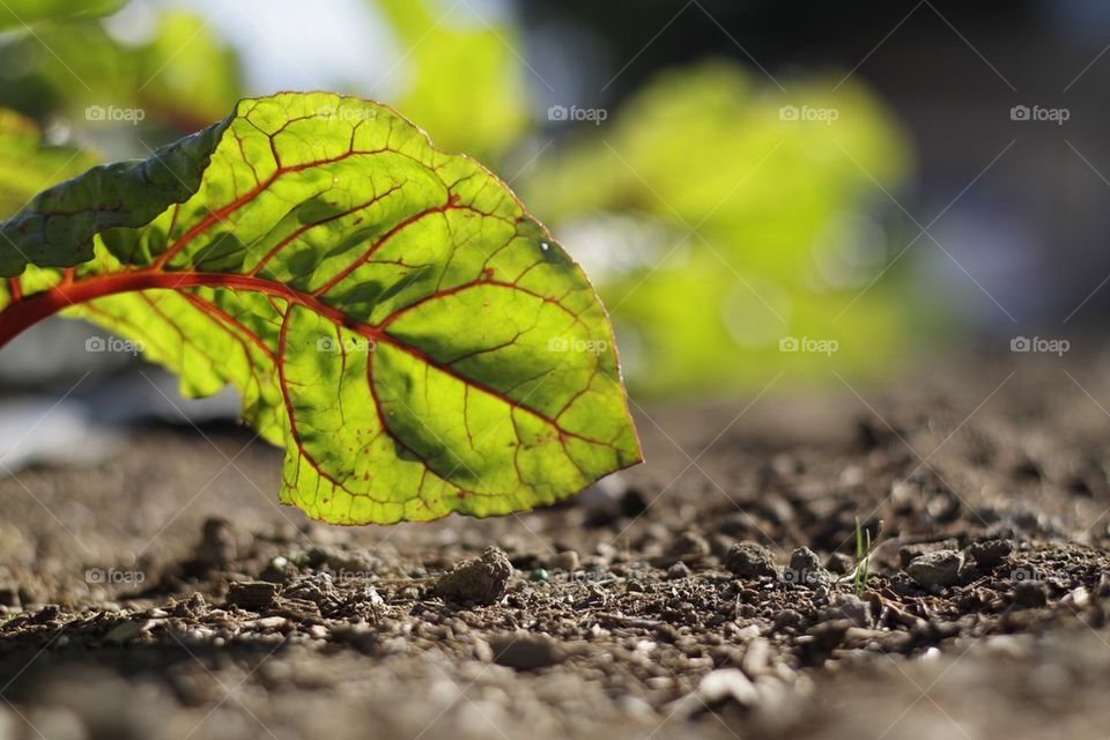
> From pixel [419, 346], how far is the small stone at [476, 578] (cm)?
5.7 cm
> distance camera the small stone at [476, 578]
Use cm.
37.1 cm
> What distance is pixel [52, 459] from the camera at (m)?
0.548 m
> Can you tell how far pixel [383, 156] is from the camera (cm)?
36.2 cm
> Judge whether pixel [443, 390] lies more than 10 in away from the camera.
yep
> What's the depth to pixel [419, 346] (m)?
0.372 m
